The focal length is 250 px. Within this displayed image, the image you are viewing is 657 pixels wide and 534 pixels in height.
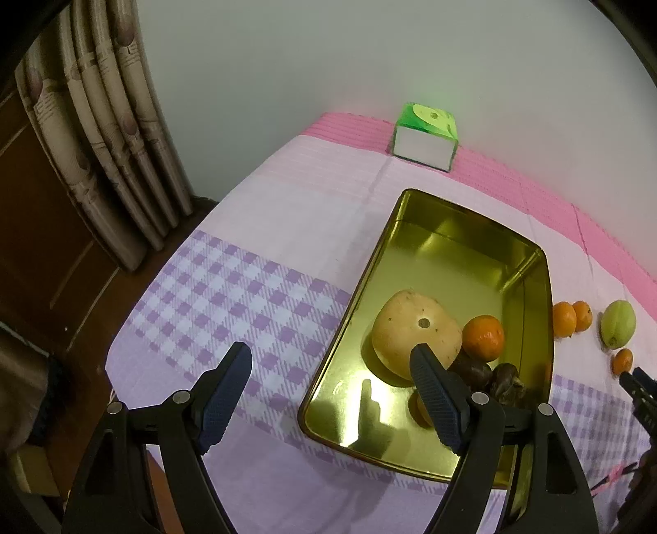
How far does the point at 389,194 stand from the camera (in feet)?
0.976

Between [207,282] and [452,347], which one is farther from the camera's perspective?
[207,282]

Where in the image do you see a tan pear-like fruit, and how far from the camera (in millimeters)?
(414,328), 157 millimeters

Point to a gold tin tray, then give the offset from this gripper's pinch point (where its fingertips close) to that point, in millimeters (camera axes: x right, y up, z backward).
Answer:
(361, 287), offset (24, 28, -52)

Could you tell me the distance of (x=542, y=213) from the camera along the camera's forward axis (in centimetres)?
30.3

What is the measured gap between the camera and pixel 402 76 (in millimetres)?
334

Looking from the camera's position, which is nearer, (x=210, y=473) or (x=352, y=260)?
(x=210, y=473)

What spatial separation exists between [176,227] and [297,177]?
905 mm

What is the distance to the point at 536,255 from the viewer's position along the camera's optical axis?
0.666 ft

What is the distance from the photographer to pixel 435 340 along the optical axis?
0.491 ft

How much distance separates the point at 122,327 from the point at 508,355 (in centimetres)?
39.0

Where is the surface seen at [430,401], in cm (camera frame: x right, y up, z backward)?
(4.0, -4.8, -8.5)

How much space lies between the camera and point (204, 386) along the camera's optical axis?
7.6 centimetres

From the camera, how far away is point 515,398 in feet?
0.475

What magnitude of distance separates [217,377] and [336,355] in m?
0.123

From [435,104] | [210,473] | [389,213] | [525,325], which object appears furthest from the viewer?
[435,104]

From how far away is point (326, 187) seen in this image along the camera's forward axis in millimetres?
304

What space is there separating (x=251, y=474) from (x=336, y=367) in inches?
4.34

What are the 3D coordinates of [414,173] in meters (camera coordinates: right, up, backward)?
(0.123, 0.150, -0.328)
